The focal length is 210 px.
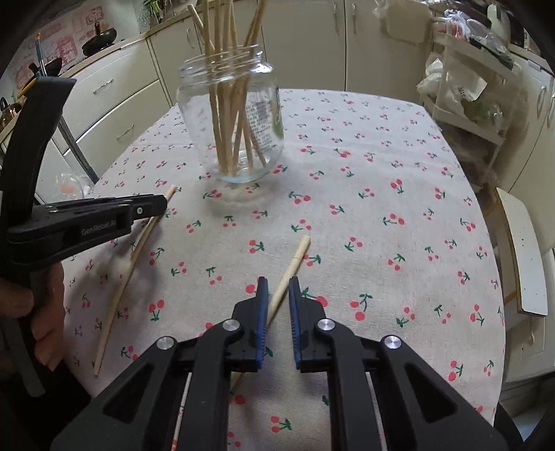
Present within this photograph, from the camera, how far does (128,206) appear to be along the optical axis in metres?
0.11

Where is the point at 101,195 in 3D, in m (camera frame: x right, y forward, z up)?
(-0.248, 0.219, 0.052)

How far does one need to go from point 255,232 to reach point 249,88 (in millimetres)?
107

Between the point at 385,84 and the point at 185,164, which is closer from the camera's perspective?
the point at 185,164

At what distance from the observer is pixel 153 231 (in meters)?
0.17

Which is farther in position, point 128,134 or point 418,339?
point 128,134

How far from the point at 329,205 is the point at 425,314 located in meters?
0.11

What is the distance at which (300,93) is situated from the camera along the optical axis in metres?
0.32

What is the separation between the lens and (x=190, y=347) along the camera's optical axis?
0.07 m

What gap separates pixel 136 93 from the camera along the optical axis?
84.7cm

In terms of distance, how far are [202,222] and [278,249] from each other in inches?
2.73

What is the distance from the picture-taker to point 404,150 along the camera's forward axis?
0.658 feet

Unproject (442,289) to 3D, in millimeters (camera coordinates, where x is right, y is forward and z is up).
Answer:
(112, 110, -39)

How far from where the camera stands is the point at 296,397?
0.294 feet

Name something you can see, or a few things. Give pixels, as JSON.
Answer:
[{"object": "glass jar", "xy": [231, 121]}]

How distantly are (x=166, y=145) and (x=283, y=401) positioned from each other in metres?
0.33

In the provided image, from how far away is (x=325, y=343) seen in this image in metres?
0.07

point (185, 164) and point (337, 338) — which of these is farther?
point (185, 164)
